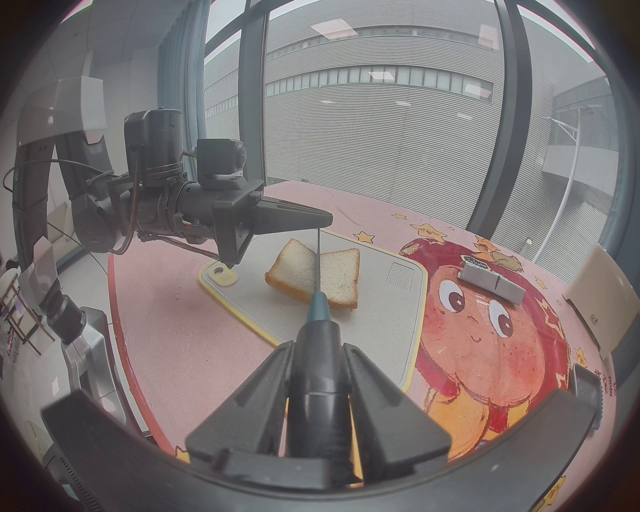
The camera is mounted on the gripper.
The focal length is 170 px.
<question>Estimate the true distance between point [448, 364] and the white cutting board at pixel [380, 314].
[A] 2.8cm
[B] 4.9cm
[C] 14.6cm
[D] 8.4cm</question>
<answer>[D] 8.4cm</answer>
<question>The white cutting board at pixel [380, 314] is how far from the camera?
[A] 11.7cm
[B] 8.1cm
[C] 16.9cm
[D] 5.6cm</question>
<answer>[C] 16.9cm</answer>
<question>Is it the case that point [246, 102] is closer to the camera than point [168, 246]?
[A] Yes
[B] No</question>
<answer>[B] No</answer>
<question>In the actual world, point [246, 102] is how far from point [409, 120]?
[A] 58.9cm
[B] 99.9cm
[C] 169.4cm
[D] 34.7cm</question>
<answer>[B] 99.9cm</answer>
